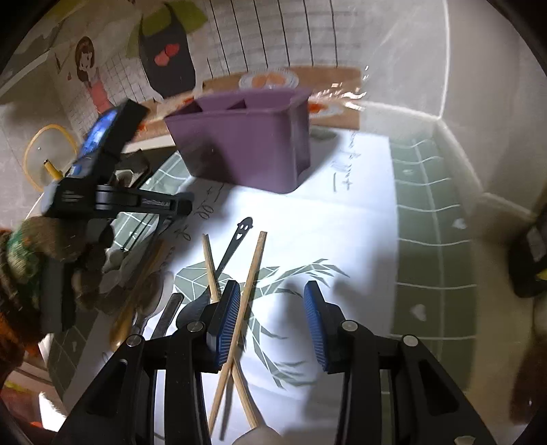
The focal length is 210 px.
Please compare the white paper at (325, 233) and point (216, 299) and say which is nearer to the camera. Point (216, 299)
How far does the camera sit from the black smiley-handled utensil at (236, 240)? 21.7 cm
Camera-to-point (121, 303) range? 18.6 cm
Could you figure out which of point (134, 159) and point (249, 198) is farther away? Point (134, 159)
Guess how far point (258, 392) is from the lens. 12.3 cm
